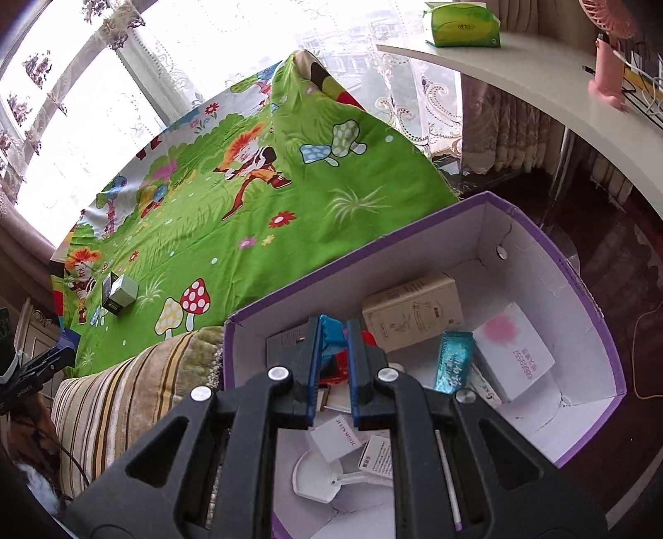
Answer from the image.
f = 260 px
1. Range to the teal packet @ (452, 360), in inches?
8.1 in.
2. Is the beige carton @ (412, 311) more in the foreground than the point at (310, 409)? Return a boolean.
false
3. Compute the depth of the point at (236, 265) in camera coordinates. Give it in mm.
283 mm.
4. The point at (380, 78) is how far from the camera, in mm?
Looks like 600 mm.
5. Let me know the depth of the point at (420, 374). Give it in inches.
Looks like 9.7 in.
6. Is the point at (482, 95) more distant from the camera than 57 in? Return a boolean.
false
